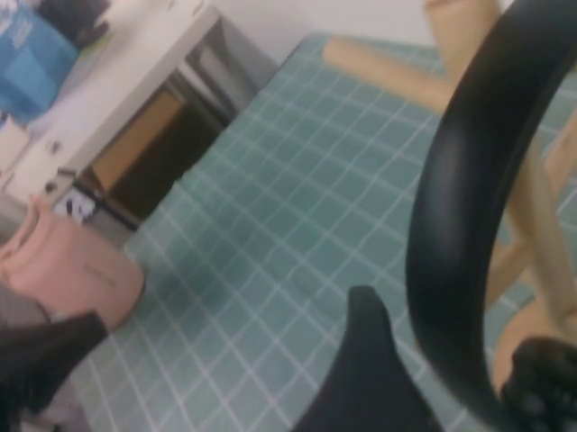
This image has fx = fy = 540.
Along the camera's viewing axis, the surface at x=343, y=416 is 0.048 m out.
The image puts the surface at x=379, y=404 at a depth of 0.053 m.
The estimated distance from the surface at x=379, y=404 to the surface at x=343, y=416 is 0.007 m.
